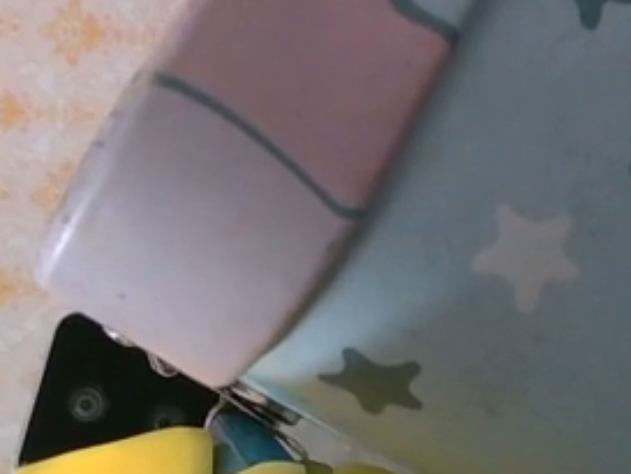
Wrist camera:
The direct distance between the padlock at x=246, y=440 and pixel x=419, y=165 works out to 6 cm.
The camera sees the padlock at x=246, y=440 at a depth of 12 cm.
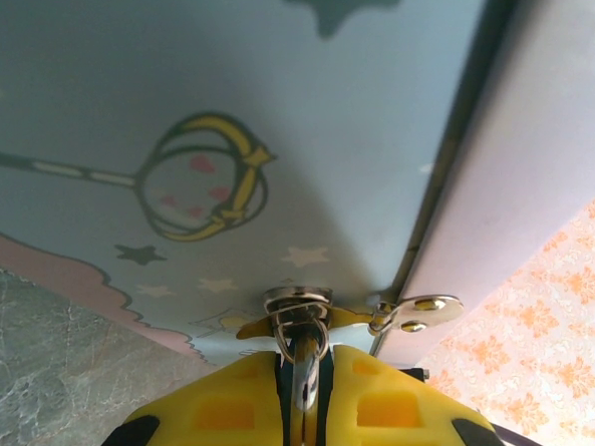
The direct distance between pixel x=30, y=350 and pixel x=239, y=380 works out to 7 cm.
The camera sees the key at x=303, y=393 at a depth of 7 cm.
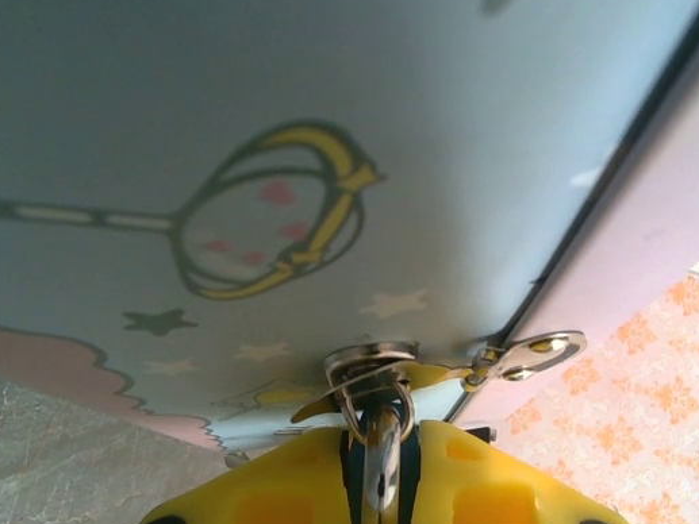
The direct distance between the round silver fitting at x=367, y=365 and pixel x=53, y=417 works out to 12 cm.
The camera sees pixel x=62, y=408 at a depth of 16 cm.
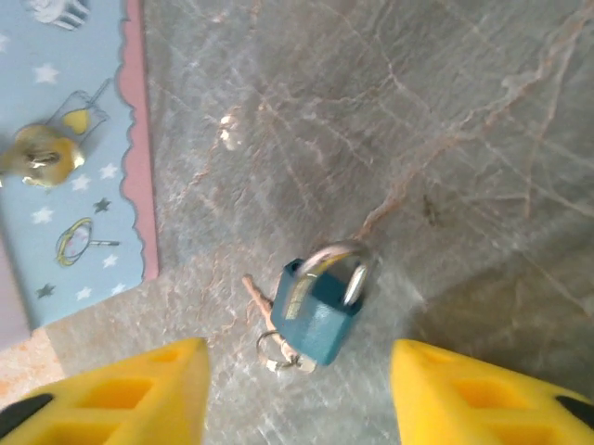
The direct distance between the tin box at x=93, y=209 and the key at x=251, y=289 works out to 8 cm.
The camera sees the tin box at x=93, y=209 at a depth of 15 cm.
